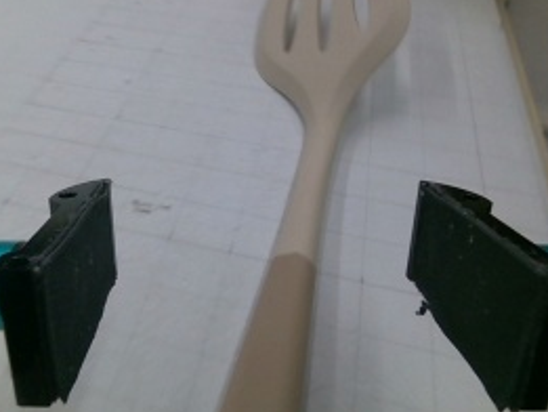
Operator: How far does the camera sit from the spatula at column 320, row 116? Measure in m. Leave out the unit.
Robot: 0.212
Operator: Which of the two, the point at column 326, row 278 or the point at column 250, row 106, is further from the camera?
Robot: point at column 250, row 106
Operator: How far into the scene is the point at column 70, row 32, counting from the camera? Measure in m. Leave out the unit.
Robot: 0.251
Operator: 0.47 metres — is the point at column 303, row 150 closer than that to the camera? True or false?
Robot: true
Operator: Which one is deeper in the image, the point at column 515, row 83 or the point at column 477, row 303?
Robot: point at column 515, row 83
